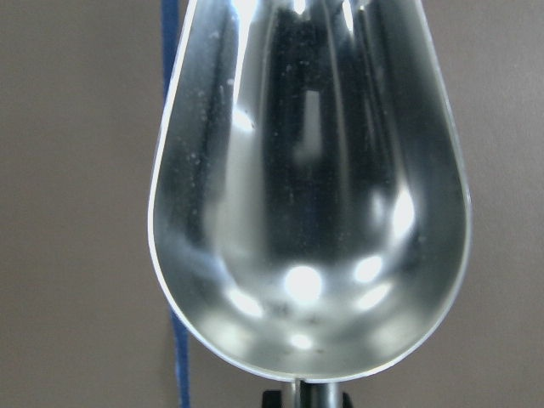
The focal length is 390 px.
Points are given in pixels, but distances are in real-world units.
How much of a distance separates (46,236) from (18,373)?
8.6cm

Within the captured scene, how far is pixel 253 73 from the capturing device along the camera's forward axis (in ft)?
0.54

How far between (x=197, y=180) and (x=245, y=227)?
27 mm

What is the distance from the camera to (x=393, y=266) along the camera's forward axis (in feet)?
0.52

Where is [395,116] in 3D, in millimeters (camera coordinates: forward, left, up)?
(164, -51, 36)

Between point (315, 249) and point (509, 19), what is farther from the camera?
point (509, 19)

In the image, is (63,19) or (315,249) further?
(63,19)

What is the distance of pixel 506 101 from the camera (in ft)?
0.73

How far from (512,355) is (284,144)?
17.9 cm

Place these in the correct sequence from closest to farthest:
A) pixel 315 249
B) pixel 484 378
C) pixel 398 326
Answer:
pixel 398 326, pixel 315 249, pixel 484 378

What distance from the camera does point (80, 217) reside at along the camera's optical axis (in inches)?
9.27

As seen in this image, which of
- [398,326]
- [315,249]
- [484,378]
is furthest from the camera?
[484,378]

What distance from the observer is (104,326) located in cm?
23.5

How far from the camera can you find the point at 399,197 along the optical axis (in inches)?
6.43

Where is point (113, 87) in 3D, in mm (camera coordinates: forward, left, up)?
(234, 95, 69)

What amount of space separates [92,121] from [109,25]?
5.9cm

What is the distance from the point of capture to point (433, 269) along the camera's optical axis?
0.15 metres

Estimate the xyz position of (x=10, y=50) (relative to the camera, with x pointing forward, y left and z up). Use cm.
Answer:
(23.8, 16.0, 9.3)

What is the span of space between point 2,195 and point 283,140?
0.18 m

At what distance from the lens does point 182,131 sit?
15.2cm

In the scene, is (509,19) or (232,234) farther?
(509,19)

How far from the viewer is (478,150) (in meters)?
0.22

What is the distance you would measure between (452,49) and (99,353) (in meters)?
0.27
